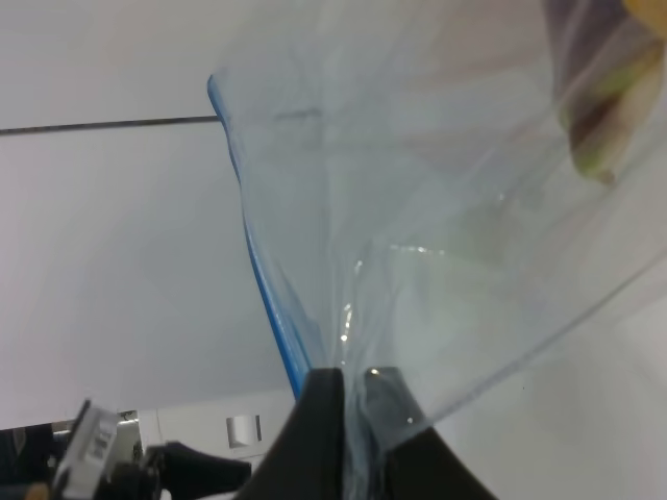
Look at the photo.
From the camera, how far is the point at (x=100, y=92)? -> 69.5 cm
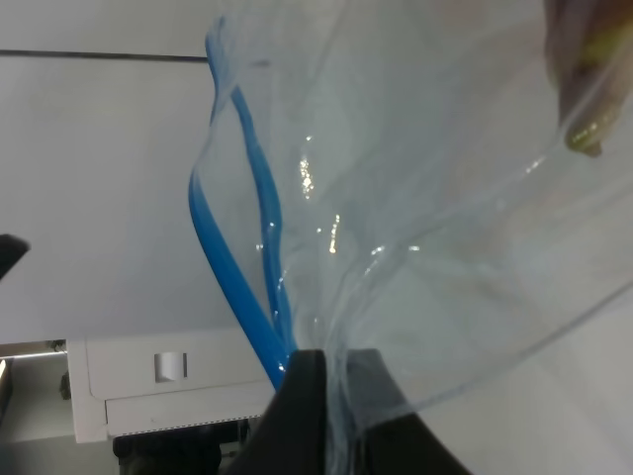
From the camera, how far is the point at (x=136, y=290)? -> 86.1 cm
